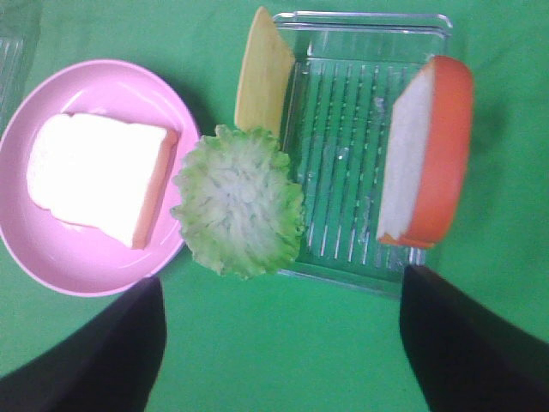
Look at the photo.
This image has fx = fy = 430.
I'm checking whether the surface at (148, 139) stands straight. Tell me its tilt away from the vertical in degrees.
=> 81 degrees
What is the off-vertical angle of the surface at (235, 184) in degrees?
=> 36 degrees
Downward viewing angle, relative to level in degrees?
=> 74 degrees
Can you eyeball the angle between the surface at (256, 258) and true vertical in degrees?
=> 44 degrees
